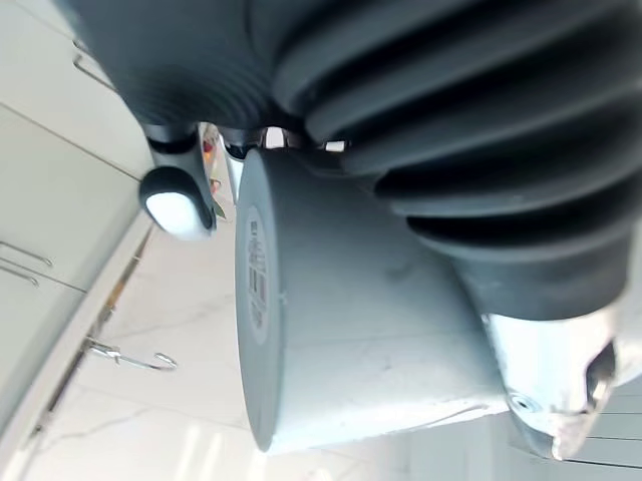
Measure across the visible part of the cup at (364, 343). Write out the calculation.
True size ≈ 6.8 cm
Edges: (334, 179), (381, 434)
Apparent size = √((381 - 334)² + (434 - 179)²) = 259 px
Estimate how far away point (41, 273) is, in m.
0.78
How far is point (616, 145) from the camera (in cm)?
4.4
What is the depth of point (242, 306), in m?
0.11
